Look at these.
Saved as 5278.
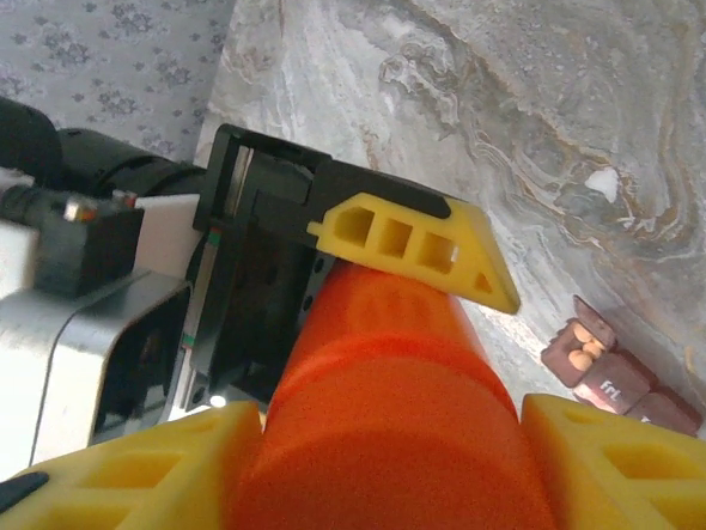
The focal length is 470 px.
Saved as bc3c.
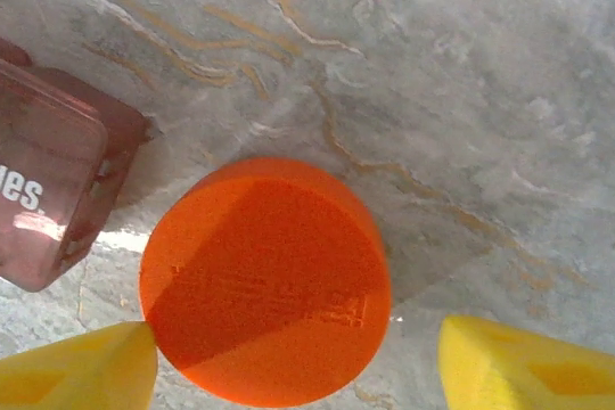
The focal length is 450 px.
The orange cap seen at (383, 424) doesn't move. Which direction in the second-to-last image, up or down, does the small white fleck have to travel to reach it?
down
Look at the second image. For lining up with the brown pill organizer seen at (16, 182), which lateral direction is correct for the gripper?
left
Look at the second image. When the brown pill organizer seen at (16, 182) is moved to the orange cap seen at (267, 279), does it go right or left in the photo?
right
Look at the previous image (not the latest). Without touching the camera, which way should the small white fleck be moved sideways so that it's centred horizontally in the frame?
left
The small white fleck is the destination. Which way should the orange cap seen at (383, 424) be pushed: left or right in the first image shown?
right
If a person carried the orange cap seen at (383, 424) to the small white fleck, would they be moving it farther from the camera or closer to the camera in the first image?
farther
